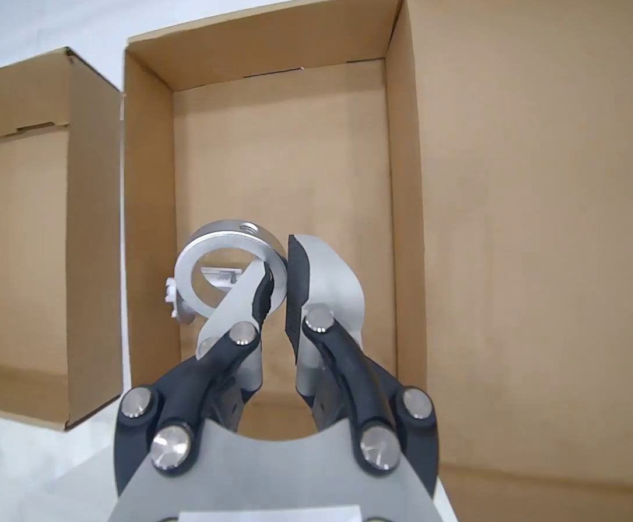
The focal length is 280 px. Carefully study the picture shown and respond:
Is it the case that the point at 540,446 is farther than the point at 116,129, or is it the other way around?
the point at 116,129

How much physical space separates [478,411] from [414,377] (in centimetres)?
3.9

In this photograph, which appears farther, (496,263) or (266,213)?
(266,213)

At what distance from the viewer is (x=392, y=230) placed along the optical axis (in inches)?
9.33

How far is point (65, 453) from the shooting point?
28.4 centimetres

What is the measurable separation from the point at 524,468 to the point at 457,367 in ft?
0.216

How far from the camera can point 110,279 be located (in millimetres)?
244

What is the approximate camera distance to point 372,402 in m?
0.071

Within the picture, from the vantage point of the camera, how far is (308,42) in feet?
0.667

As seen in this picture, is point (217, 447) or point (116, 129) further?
point (116, 129)

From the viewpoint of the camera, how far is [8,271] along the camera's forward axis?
28.1 centimetres

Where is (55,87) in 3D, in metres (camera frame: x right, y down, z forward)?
(-0.236, -0.157, 0.213)

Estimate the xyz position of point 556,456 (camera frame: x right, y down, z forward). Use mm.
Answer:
(132, 107, 161)

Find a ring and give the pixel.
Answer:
(228, 232)

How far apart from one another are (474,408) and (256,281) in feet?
0.494

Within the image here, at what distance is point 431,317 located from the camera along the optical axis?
0.176 metres

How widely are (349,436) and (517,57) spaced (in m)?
0.211

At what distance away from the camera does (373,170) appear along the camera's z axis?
0.236 meters
